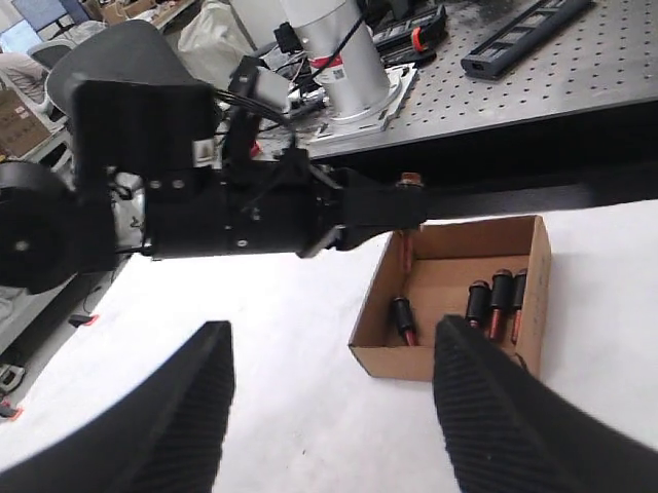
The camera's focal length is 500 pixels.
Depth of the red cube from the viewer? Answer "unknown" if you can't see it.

unknown

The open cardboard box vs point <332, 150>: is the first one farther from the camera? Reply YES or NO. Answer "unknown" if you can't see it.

NO.

